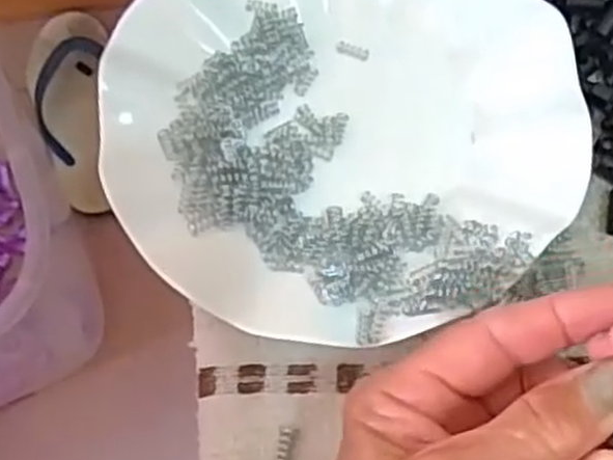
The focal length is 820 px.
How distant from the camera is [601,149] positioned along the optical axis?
326 millimetres

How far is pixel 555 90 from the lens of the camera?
1.052ft

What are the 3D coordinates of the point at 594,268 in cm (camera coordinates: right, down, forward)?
(11.4, 1.5, 31.1)

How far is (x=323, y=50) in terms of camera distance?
1.145 feet

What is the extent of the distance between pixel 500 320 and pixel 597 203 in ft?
0.335

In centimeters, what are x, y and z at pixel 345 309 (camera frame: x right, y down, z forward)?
(1.6, 2.9, 29.8)

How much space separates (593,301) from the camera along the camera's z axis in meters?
0.241

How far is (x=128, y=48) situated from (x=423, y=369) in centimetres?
18.0

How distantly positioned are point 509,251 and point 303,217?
8.1 cm

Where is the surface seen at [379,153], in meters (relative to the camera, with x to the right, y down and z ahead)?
(0.031, -0.031, 0.334)

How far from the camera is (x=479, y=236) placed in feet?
0.995

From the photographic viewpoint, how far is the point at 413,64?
0.345 meters

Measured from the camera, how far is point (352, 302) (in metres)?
0.299

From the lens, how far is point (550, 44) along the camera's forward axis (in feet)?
1.064

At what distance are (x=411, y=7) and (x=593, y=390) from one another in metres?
0.191

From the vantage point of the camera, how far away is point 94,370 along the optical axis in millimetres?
859
